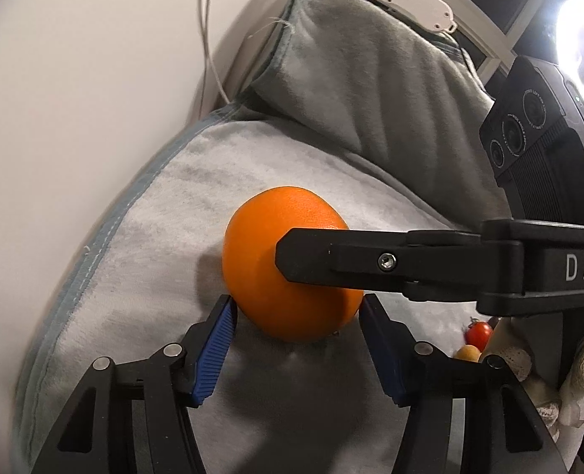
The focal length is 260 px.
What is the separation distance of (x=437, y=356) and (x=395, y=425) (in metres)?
0.099

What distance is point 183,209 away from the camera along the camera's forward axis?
0.529 feet

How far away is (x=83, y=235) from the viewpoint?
0.381 feet

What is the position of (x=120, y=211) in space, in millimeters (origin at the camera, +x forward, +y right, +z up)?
(137, -110, 15)

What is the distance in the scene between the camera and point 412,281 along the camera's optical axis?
0.219 feet

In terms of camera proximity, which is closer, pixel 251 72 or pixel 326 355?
pixel 326 355

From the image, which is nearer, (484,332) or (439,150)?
(484,332)

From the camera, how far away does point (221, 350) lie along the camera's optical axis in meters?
0.093

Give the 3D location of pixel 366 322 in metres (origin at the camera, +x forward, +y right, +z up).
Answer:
(0.103, 0.032, -0.037)

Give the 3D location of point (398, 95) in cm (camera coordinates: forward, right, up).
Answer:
(24.7, 12.2, 16.3)

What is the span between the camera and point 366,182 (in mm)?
300

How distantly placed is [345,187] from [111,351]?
254 mm

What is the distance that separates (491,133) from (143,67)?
206mm

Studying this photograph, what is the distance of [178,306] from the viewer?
120 millimetres

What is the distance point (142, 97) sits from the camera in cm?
12.1

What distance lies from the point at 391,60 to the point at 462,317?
294mm

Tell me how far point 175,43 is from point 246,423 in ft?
0.721

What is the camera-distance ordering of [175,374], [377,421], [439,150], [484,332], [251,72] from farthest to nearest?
[439,150]
[251,72]
[484,332]
[377,421]
[175,374]

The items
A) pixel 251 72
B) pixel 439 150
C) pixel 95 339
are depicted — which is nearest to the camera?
pixel 95 339

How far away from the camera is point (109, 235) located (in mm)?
125

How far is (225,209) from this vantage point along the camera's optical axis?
0.178m

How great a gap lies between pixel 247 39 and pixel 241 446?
364 millimetres

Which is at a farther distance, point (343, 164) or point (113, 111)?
point (343, 164)
